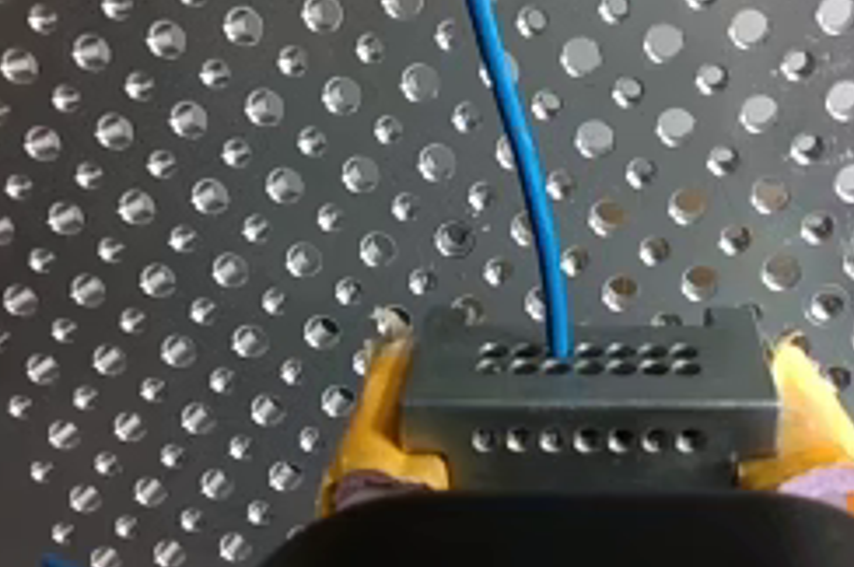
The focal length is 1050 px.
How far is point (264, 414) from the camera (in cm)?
28.9
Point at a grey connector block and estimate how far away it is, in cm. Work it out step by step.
Location: (642, 414)
Edge pixels: (403, 404), (774, 399)
Apparent size = √((774 − 403)² + (404 − 399)²) = 371 px
Real size ≈ 4.0 cm
Depth = focal length × real size ÷ apparent size = 1050 × 4.0 ÷ 371 = 11.3 cm
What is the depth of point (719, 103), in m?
0.251
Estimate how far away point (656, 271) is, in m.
0.265
